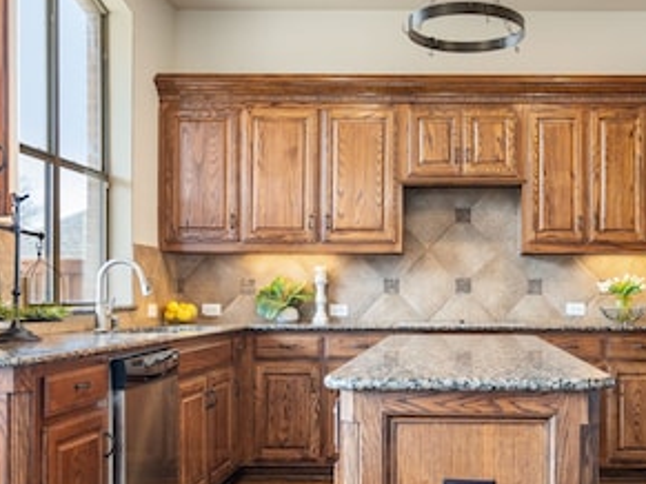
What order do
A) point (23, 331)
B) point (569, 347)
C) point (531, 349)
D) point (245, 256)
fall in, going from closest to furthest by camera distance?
point (531, 349), point (23, 331), point (569, 347), point (245, 256)

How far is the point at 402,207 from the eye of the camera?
5.49 m

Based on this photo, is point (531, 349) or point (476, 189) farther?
point (476, 189)

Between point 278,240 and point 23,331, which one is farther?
point 278,240

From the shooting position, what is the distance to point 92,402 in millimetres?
3077

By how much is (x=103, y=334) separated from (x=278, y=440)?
1.65 m

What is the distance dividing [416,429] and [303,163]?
3710 mm

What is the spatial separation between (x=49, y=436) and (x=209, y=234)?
9.52ft

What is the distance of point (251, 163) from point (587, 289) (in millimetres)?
2460

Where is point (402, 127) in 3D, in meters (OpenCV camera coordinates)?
(0.54, -0.75, 5.36)

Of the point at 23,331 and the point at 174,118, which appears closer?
the point at 23,331

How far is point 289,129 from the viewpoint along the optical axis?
5491 millimetres

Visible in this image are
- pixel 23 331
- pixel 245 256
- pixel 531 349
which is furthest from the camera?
pixel 245 256

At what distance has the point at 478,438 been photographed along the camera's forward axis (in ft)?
6.13

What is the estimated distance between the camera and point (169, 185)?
5.63 metres

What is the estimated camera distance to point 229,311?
585 cm

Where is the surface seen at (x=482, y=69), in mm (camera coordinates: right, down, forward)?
(1121, -1195, 5576)

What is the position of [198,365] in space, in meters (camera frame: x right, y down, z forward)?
(-0.63, 0.65, 4.34)

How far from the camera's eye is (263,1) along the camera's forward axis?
5.76m

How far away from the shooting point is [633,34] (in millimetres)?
5514

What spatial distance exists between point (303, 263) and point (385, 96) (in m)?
1.31

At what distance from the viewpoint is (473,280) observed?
5594 millimetres

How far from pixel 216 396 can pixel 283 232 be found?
1.30 meters
